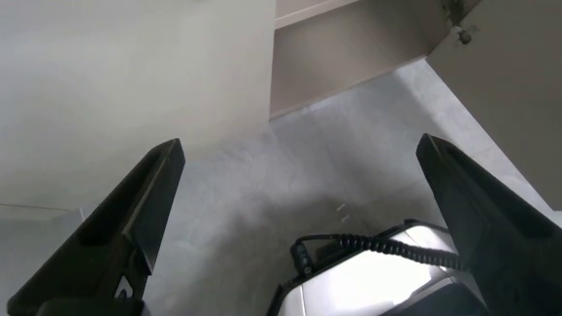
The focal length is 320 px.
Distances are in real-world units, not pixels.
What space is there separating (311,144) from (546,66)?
433 millimetres

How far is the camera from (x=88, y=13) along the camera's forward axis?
196mm

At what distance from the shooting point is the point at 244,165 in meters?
0.712

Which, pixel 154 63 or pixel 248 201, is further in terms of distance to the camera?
pixel 248 201

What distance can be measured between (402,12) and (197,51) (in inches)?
21.36

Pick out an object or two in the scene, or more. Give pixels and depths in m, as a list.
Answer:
- floor (377,119): 0.757 m

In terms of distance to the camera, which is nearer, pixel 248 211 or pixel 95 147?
pixel 95 147

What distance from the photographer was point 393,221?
2.318 ft

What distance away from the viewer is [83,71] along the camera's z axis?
9.55 inches

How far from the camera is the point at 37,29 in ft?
0.623

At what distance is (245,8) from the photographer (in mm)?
260

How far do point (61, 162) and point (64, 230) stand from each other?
0.956ft

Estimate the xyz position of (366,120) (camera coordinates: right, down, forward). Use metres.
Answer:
(0.203, -0.090, 0.754)

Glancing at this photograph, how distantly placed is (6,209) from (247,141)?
438mm

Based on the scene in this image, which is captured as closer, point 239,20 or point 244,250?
point 239,20

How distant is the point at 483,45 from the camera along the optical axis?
0.533 meters

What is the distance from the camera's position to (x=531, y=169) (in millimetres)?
591

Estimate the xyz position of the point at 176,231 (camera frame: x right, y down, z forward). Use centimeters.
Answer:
(-22.5, 15.8, 67.1)
